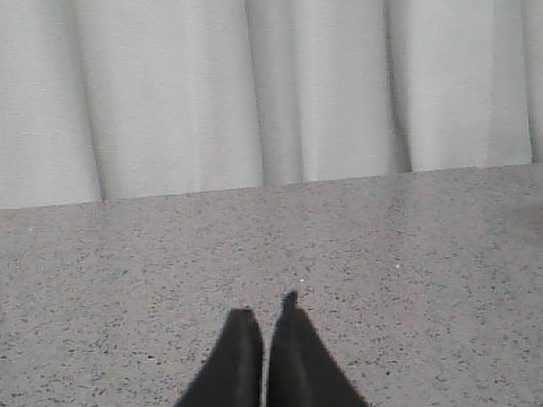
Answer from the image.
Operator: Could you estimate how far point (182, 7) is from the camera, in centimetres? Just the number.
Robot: 55.9
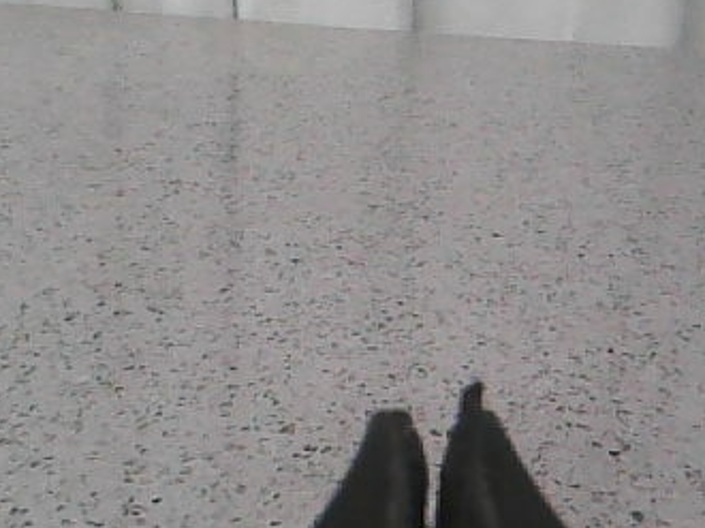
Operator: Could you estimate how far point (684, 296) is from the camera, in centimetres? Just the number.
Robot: 33.4
